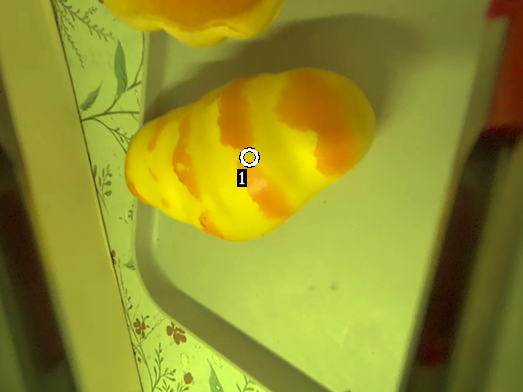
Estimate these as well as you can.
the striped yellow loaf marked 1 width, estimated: 2.2 inches
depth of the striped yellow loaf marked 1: 5.6 inches
